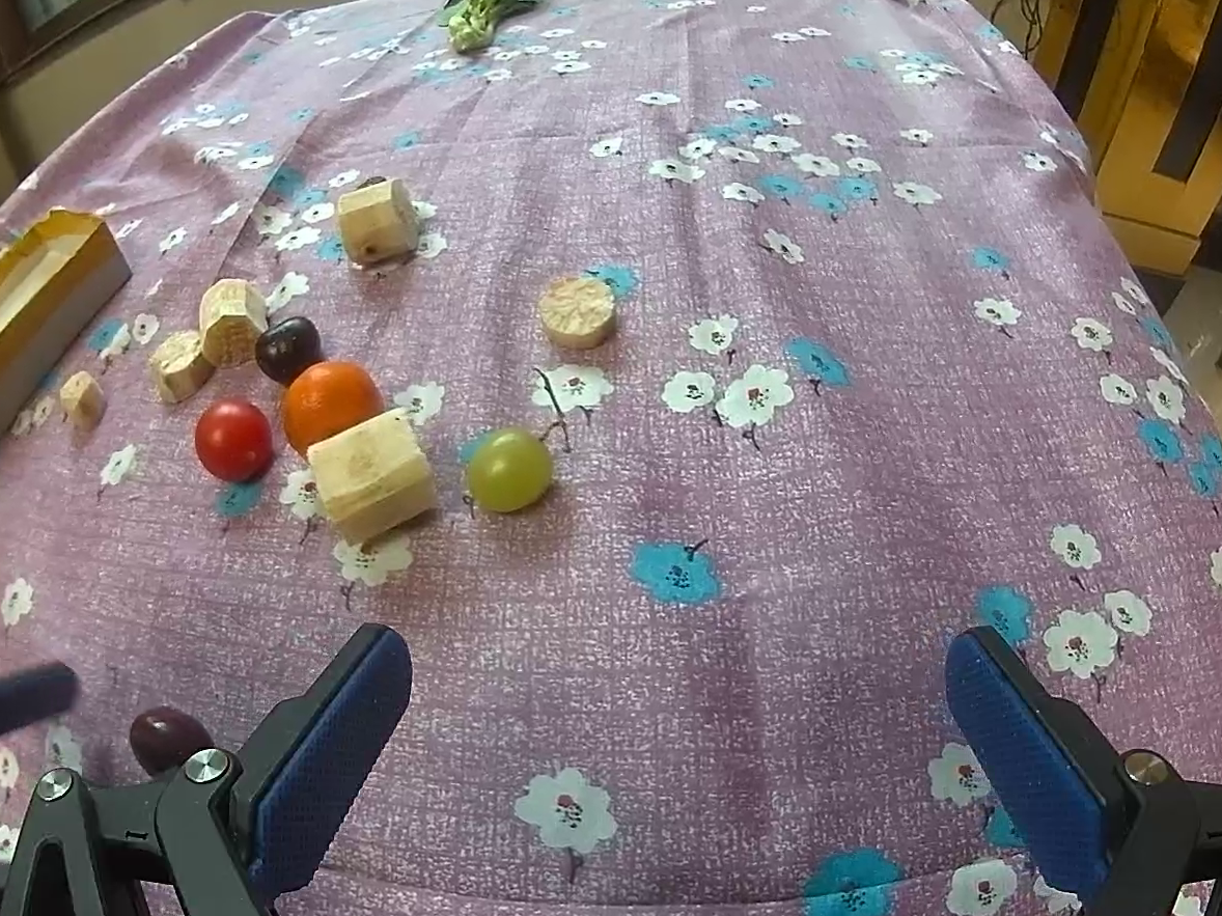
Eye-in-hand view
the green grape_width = 2.8cm
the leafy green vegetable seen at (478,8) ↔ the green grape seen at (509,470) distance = 48.4cm
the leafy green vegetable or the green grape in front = the green grape
